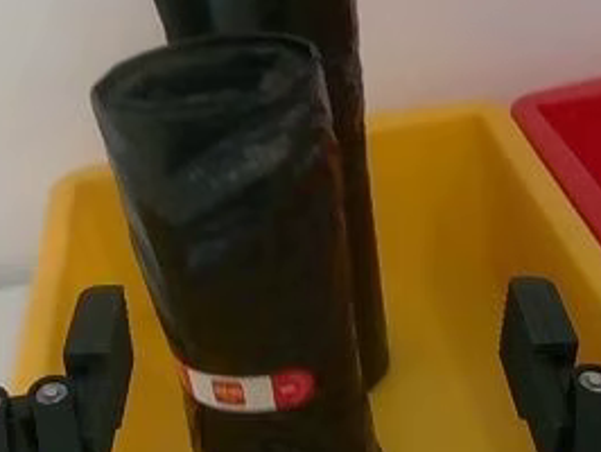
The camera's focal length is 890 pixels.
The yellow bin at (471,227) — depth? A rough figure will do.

372 millimeters

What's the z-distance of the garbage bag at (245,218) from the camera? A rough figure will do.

174 millimeters

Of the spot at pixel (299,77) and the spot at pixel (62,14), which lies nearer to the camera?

the spot at pixel (299,77)

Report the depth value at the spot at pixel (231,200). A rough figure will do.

171 millimeters

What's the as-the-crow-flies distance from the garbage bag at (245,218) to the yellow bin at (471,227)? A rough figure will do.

214 millimeters

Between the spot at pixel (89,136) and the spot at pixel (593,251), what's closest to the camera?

the spot at pixel (593,251)

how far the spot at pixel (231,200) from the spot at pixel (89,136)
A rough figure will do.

230 millimeters

